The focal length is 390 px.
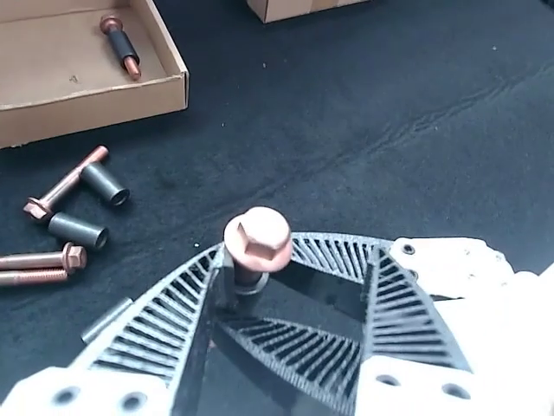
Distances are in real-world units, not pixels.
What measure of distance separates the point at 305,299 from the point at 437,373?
0.21 m

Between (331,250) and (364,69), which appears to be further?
(364,69)

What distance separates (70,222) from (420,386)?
24.4 centimetres

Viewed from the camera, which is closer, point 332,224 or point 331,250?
point 331,250

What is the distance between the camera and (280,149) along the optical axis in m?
0.33

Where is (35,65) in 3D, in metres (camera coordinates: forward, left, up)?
(0.308, 0.182, 0.107)

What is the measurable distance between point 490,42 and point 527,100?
82 millimetres

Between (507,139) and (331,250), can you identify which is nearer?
(331,250)

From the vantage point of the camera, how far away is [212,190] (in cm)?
29.9

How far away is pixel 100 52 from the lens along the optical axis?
0.33 m

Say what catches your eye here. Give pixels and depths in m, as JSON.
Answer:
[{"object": "single loose bolt", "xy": [65, 184], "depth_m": 0.270}]

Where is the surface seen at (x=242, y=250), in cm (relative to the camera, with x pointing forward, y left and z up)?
(12.0, 0.8, -1.5)

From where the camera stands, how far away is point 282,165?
32.2 cm

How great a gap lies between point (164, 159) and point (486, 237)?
27.5 centimetres

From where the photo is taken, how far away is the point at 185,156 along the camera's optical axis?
0.31 m

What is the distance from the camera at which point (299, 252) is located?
135 mm

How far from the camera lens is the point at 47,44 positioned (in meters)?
0.32

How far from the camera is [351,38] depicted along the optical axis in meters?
0.40
